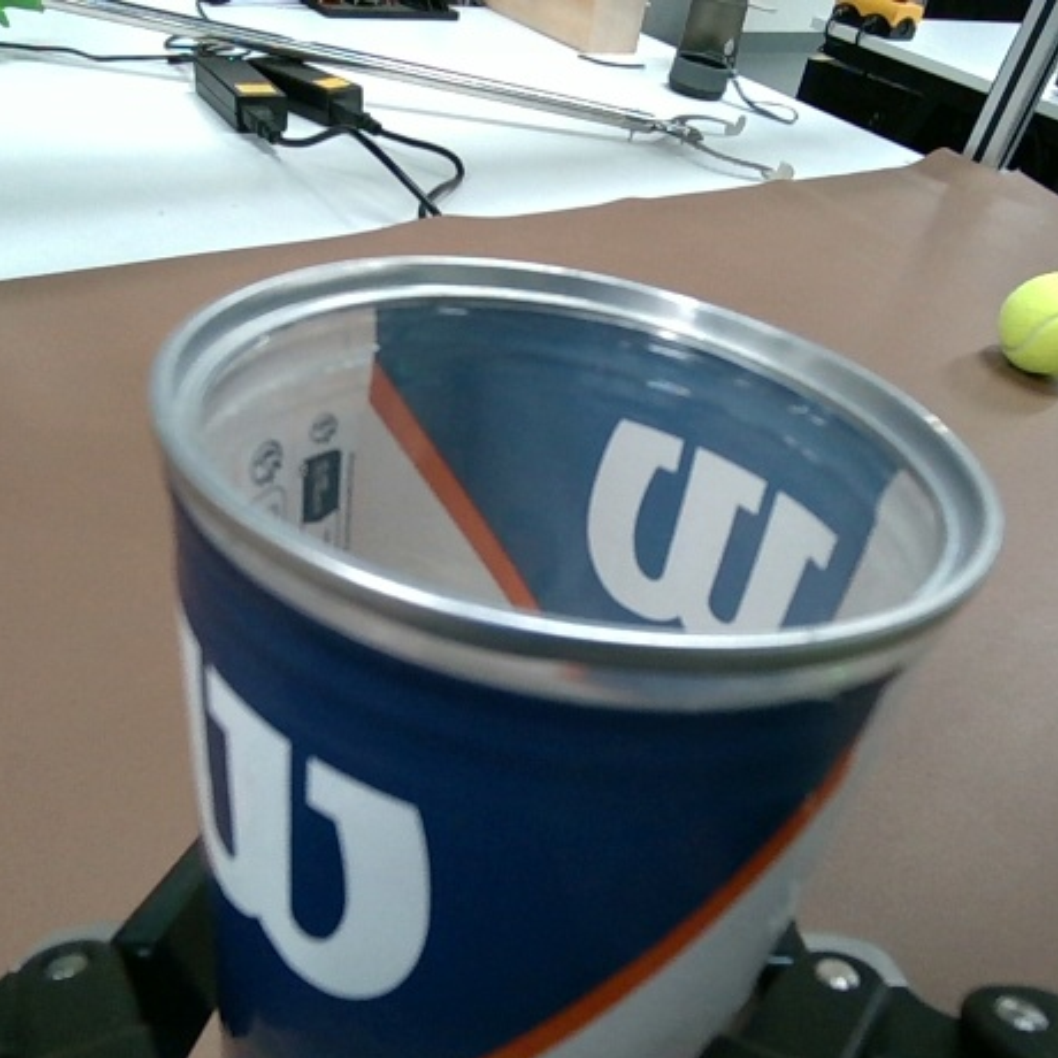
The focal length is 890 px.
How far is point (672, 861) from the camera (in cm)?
8.9
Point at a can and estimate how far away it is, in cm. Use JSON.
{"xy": [566, 564], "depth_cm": 16.0}
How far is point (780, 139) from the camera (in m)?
0.98
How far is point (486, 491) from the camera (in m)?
0.15
